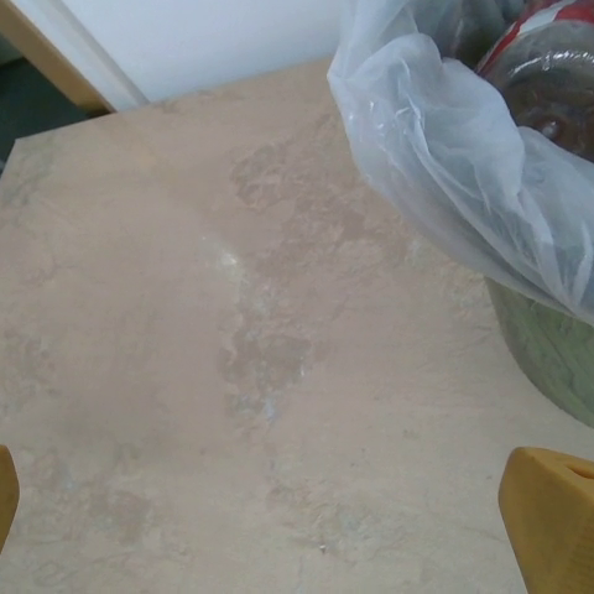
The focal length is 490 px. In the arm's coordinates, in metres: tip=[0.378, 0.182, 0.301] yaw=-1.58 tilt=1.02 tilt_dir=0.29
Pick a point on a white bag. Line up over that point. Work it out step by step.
White bag: pixel (545, 222)
Going straight down, the gripper lands at: (447, 527)
Error right in the image ≈ 0.063 m
Error up in the image ≈ 0.052 m
Image right, in the arm's axes = (cos(yaw), sin(yaw)) = (cos(-1.58), sin(-1.58)) = (-0.009, -1.000)
Image up, in the arm's axes = (-sin(yaw), cos(yaw)) = (1.000, -0.009)
Move = error right × image right + error up × image up = 0.063 × (-0.009, -1.000) + 0.052 × (1.000, -0.009) = (0.051, -0.063) m
Target = tip + move = (0.378, 0.182) + (0.051, -0.063) = (0.429, 0.119) m
Distance to move = √(0.051² + (-0.063)²) = 0.081 m
Lined up to begin with (within 0.02 m)? 0.081 ≥ 0.02, so no
